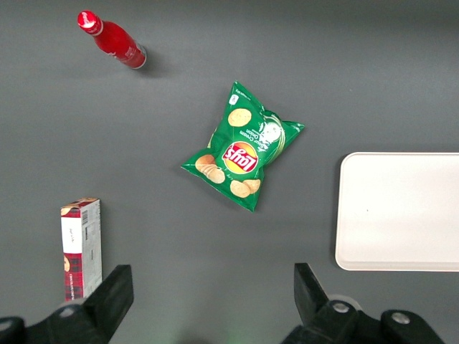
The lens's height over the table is 59.9 centimeters.
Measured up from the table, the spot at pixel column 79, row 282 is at 7.9 centimeters.
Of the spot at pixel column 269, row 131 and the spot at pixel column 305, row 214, the spot at pixel column 269, row 131 is higher.
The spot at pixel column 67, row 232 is 7.9 centimeters above the table.
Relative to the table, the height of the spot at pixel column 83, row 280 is 7.4 centimeters.
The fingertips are 44.5 centimeters off the table.
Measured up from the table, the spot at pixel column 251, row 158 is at 7.8 centimeters.
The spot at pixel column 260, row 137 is 7.2 centimeters above the table.
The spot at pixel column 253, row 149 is 7.6 centimeters above the table.
